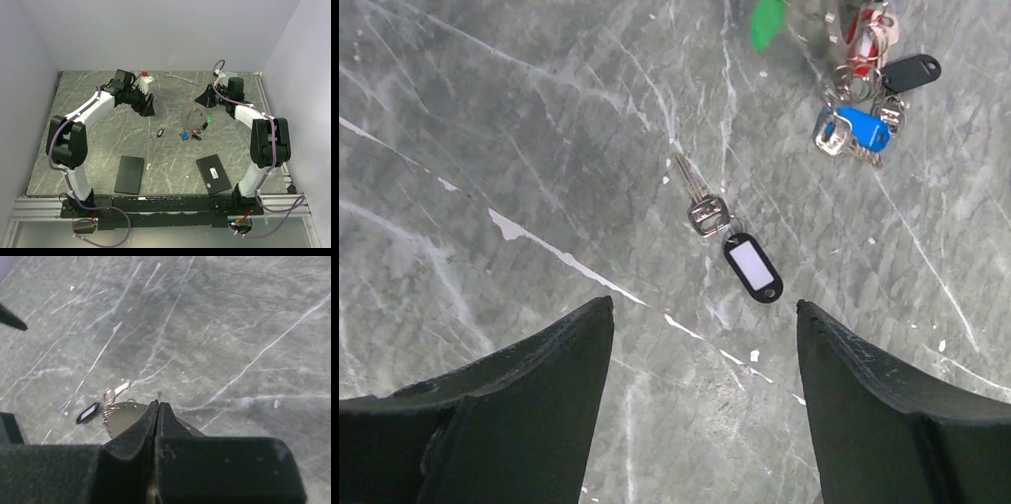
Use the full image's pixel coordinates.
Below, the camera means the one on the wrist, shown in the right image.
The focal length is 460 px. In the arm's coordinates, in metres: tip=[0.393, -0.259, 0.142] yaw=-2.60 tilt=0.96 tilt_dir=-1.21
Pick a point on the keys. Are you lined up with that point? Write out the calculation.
Keys: at (857, 126)
Spot straight below the gripper: (660, 293)
Error right in the image ≈ 0.128 m
Error up in the image ≈ 0.112 m
Image right, in the arm's axes = (cos(yaw), sin(yaw)) = (cos(-2.60), sin(-2.60)) = (-0.857, -0.516)
Image up, in the arm's axes = (-sin(yaw), cos(yaw)) = (0.516, -0.857)
Move = error right * image right + error up * image up = 0.128 * (-0.857, -0.516) + 0.112 * (0.516, -0.857) = (-0.052, -0.162) m
Target = tip + move = (0.393, -0.259) + (-0.052, -0.162) = (0.341, -0.421) m
Length of the move = sqrt((-0.052)^2 + (-0.162)^2) = 0.170 m
Lined up (within 0.02 m)? 0.170 >= 0.02, so no
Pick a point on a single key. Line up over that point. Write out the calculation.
Single key: at (741, 247)
Spot straight below the gripper: (660, 293)
Error right in the image ≈ 0.048 m
Error up in the image ≈ 0.029 m
Image right, in the arm's axes = (cos(yaw), sin(yaw)) = (cos(-2.60), sin(-2.60)) = (-0.857, -0.516)
Image up, in the arm's axes = (-sin(yaw), cos(yaw)) = (0.516, -0.857)
Move = error right * image right + error up * image up = 0.048 * (-0.857, -0.516) + 0.029 * (0.516, -0.857) = (-0.026, -0.050) m
Target = tip + move = (0.393, -0.259) + (-0.026, -0.050) = (0.367, -0.309) m
Length of the move = sqrt((-0.026)^2 + (-0.050)^2) = 0.056 m
Already lined up (within 0.02 m)? 0.056 >= 0.02, so no
